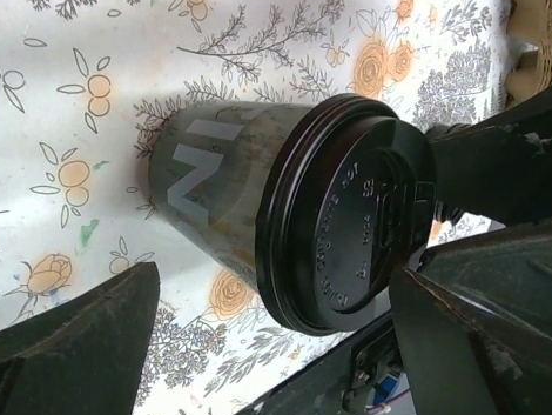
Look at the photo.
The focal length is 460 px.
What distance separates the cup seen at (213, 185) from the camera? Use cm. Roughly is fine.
Maybe 17 centimeters.
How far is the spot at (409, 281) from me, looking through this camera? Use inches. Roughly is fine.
It's about 5 inches away.
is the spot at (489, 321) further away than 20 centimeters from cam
No
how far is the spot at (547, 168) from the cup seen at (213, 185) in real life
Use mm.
I'd say 159 millimeters.
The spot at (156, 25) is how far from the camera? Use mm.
Maybe 194 millimeters.
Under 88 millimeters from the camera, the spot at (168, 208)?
No
